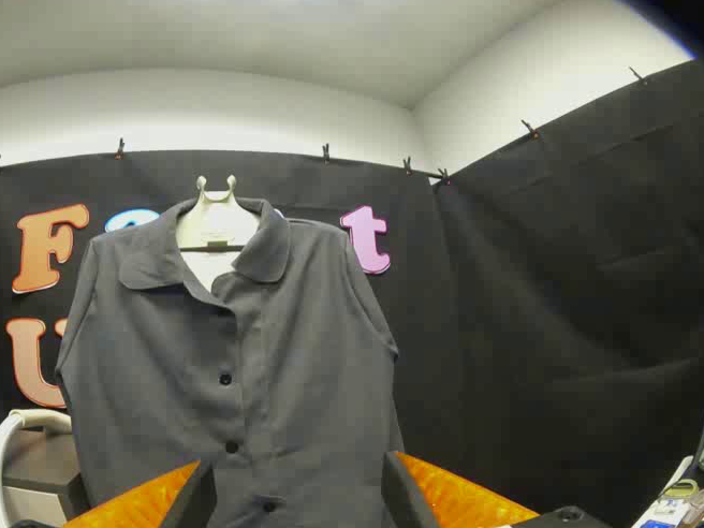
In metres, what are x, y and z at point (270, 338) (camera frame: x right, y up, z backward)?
(-0.104, -0.109, -0.434)

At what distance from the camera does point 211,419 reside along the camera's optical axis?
0.356m

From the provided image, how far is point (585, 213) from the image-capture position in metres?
1.037

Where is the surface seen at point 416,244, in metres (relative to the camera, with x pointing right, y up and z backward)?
(0.271, 0.100, -1.451)

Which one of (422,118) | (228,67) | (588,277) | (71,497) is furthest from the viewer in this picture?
(422,118)

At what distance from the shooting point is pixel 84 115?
4.091ft

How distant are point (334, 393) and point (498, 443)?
0.997 meters

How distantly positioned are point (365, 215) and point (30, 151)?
5.187 ft

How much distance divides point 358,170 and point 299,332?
3.939 feet

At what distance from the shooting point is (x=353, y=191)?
1.432m

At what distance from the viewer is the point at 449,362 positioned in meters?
1.278

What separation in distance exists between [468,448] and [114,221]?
160.9 cm

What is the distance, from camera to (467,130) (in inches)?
85.22

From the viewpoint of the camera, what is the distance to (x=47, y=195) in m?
0.898

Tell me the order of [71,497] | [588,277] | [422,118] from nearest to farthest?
1. [71,497]
2. [588,277]
3. [422,118]

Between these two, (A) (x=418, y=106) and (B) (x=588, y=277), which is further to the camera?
(A) (x=418, y=106)

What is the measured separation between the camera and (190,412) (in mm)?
351

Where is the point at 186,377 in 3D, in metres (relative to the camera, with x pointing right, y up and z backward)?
(-0.198, -0.153, -0.367)

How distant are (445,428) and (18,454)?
4.288 feet

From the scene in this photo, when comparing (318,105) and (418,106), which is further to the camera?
(418,106)

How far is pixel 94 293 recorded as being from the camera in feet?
1.221

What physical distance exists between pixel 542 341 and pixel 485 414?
14.96 inches
